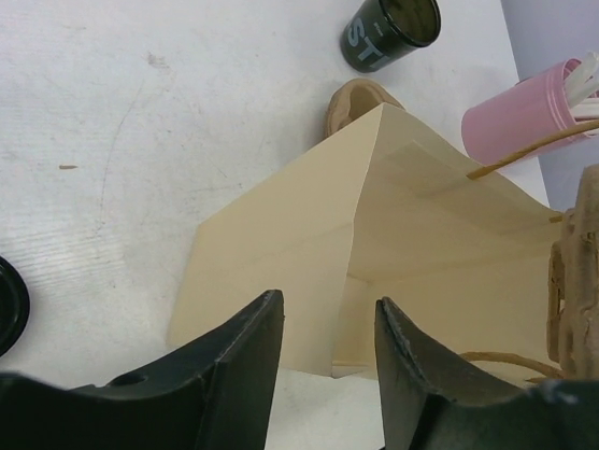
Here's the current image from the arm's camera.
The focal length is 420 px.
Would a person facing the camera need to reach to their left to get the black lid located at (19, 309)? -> No.
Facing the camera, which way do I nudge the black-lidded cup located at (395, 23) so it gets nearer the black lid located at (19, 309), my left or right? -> Right.
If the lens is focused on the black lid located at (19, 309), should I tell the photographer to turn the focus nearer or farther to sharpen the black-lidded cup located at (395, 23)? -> Farther.
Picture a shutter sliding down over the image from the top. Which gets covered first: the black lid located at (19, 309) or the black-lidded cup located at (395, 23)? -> The black-lidded cup.
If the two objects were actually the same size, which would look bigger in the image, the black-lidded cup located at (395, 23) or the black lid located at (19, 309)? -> The black lid.
